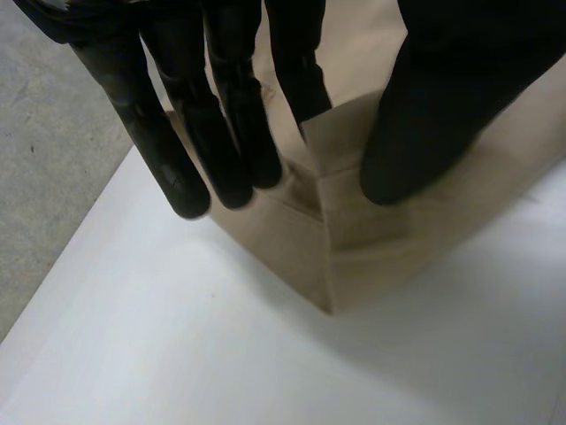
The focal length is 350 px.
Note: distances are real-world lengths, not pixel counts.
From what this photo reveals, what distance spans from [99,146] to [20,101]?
3.99 inches

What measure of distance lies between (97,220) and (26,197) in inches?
3.82

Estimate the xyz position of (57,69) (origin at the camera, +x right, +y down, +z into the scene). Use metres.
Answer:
(-0.296, -0.191, 0.449)

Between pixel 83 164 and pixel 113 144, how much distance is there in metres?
0.050

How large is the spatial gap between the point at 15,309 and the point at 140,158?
263 millimetres

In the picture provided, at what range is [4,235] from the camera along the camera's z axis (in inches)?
17.48

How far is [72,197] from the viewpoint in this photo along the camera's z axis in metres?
0.483

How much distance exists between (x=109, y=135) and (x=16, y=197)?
0.143 m

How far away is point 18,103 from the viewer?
0.431 m

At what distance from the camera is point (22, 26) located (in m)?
0.422

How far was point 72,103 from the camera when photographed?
1.527 feet

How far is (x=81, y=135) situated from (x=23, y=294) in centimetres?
23.0

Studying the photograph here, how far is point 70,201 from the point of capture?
1.584 feet

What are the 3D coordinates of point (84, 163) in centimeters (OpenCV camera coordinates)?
(-28.1, -7.4, 48.6)

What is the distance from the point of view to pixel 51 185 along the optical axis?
46.6 cm

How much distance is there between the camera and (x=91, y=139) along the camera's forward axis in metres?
0.487

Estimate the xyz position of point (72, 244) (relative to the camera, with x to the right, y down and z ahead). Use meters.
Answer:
(-0.286, 0.040, 0.468)

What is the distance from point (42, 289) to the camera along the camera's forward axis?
0.457 m
